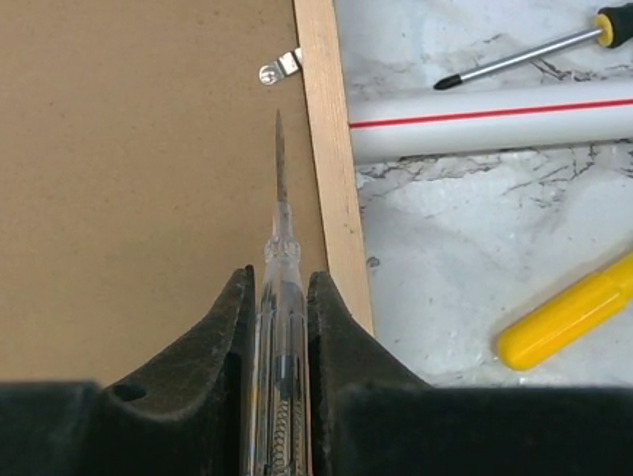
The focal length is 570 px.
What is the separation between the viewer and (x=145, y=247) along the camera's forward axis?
9.26 inches

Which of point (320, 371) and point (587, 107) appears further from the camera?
point (587, 107)

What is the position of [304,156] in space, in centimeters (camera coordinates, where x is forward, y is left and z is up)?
(22.5, 0.5, 3.2)

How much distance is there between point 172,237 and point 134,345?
0.049 metres

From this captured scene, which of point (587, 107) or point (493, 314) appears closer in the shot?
point (587, 107)

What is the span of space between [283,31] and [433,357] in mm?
155

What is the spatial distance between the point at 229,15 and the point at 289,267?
5.00 inches

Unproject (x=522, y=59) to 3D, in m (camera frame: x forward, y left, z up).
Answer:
(0.249, -0.091, 0.079)

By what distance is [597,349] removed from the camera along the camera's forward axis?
0.842 ft

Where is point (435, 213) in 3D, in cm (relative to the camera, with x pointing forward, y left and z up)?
(25.9, -5.4, 1.1)

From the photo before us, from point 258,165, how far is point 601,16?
0.160 metres

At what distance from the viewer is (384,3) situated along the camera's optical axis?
0.843ft

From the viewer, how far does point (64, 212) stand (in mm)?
235

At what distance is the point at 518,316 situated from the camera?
25.8 cm

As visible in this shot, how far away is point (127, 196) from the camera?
23.3cm

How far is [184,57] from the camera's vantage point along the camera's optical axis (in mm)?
223

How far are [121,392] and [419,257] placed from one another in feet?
0.654

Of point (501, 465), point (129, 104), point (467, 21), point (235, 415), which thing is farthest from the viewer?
point (467, 21)

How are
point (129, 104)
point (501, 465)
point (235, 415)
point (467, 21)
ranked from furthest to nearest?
point (467, 21) → point (129, 104) → point (235, 415) → point (501, 465)

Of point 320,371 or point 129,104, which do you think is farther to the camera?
point 129,104

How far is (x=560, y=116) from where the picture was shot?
229 mm

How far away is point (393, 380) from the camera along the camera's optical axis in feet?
0.263
